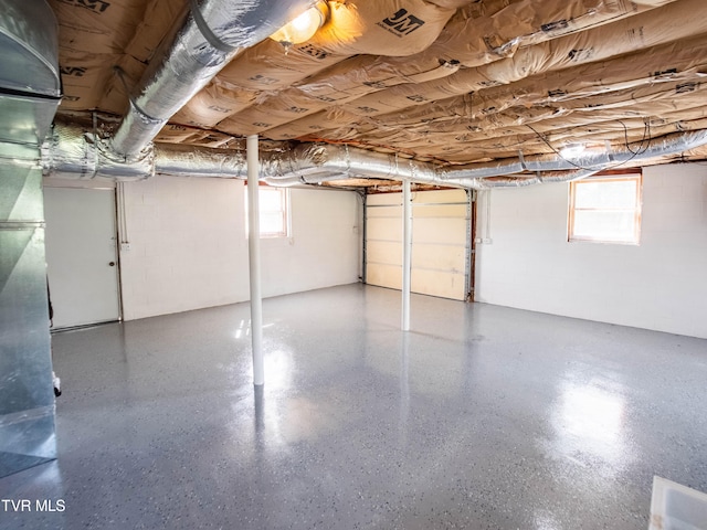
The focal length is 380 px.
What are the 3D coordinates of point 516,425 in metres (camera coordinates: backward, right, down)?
(-2.56, 1.09, 1.07)

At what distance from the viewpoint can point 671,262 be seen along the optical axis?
456 centimetres

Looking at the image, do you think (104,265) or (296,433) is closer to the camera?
(296,433)

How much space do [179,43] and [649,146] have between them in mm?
3693

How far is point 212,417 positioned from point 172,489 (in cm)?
70

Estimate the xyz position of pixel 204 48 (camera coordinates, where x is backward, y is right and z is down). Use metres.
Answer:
(-1.24, -0.48, -0.70)

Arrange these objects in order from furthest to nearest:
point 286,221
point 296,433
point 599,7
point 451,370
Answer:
1. point 286,221
2. point 451,370
3. point 296,433
4. point 599,7

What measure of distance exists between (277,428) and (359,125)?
2.27m

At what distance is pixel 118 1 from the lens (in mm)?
1380

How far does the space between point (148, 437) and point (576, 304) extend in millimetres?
5253

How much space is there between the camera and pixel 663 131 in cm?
314

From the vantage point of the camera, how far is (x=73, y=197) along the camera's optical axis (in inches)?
181

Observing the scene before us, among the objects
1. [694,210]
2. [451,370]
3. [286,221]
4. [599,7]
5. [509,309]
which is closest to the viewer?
[599,7]

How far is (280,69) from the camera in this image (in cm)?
174

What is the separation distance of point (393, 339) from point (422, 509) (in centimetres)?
256

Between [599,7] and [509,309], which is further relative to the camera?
[509,309]

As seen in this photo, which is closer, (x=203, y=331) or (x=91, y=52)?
(x=91, y=52)

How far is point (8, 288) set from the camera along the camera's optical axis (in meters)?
2.08

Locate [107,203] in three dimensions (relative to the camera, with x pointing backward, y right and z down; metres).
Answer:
(-4.85, -3.11, -0.77)

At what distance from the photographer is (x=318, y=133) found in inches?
126

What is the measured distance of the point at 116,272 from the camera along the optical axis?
497 cm

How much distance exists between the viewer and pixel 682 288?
4.50m

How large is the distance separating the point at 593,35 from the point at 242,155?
294cm
